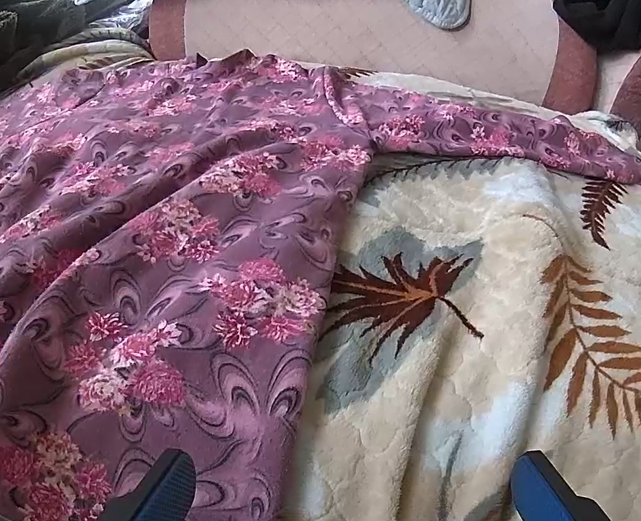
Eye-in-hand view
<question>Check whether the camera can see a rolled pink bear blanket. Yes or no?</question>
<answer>No.</answer>
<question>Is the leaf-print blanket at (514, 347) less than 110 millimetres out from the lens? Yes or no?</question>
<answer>No.</answer>
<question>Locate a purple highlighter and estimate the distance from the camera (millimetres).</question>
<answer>No purple highlighter visible.</answer>
